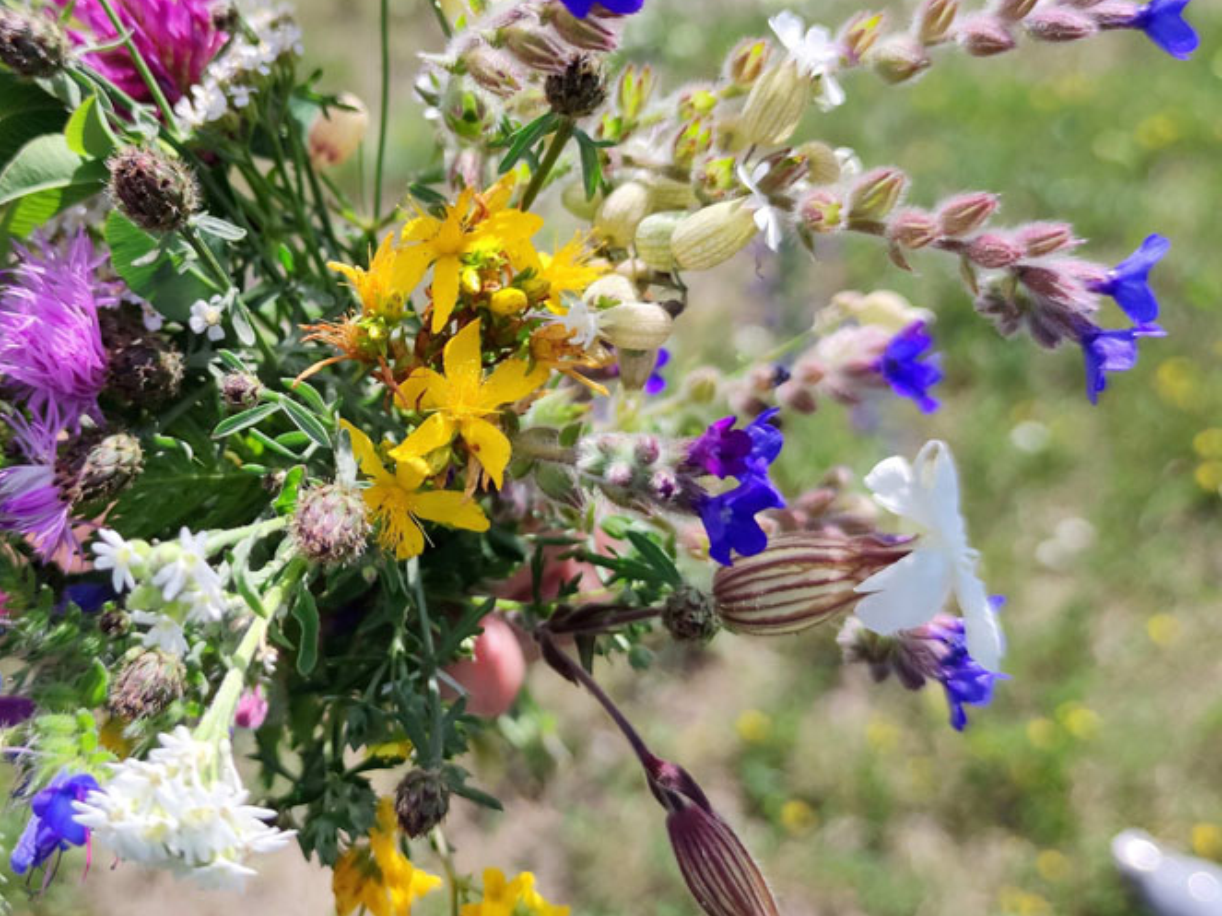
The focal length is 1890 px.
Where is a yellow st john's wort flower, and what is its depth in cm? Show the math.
Location: (467, 402)
Opposite edges: (419, 458), (517, 358)
Span in the image = √((517 - 419)² + (458 - 358)²) = 140 px
Physical span ≈ 1.5 cm
Distance from the camera = focal length × physical span / span in the image = 1890 × 1.5 / 140 = 20.2 cm
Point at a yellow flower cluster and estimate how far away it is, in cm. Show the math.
Location: (454, 349)
Opposite edges: (395, 551), (509, 176)
Span in the image = √((509 - 395)² + (551 - 176)²) = 392 px
Physical span ≈ 4.2 cm
Distance from the camera = focal length × physical span / span in the image = 1890 × 4.2 / 392 = 20.2 cm
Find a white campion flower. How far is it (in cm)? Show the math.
Location: (931, 555)
Opposite edges: (907, 459), (985, 668)
Span in the image = √((985 - 907)² + (668 - 459)²) = 223 px
Physical span ≈ 2.4 cm
Distance from the camera = focal length × physical span / span in the image = 1890 × 2.4 / 223 = 20.3 cm
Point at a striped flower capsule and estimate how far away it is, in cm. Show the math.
Location: (799, 581)
Opposite edges: (716, 610), (909, 542)
Span in the image = √((909 - 716)² + (610 - 542)²) = 205 px
Physical span ≈ 2.4 cm
Distance from the camera = focal length × physical span / span in the image = 1890 × 2.4 / 205 = 22.1 cm
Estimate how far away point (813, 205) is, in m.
0.205
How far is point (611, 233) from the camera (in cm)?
21.2
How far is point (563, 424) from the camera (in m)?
0.217
